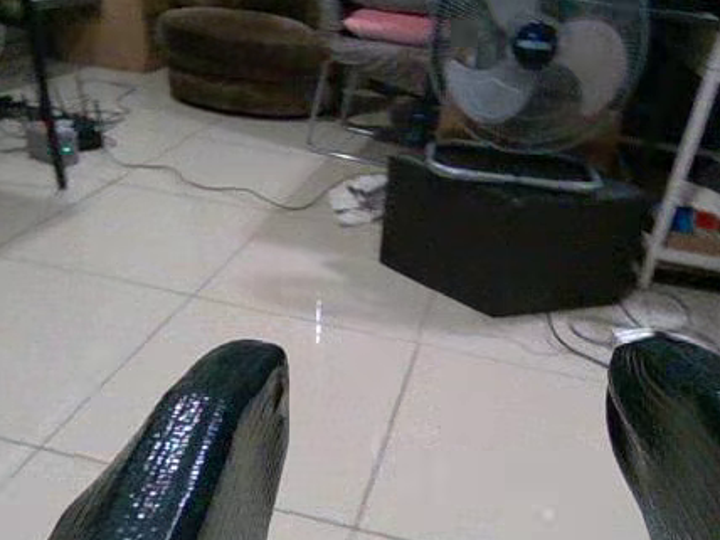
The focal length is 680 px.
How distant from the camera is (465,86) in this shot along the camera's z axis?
4.985ft

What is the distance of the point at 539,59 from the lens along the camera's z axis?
1.43m

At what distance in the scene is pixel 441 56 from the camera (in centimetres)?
152.5

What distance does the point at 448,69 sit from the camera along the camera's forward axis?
1.52 m

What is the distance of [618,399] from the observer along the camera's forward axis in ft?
0.33

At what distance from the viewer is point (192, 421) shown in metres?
0.07

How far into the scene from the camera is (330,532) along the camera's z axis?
1.03 m

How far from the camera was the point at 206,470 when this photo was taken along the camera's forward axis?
0.217 feet
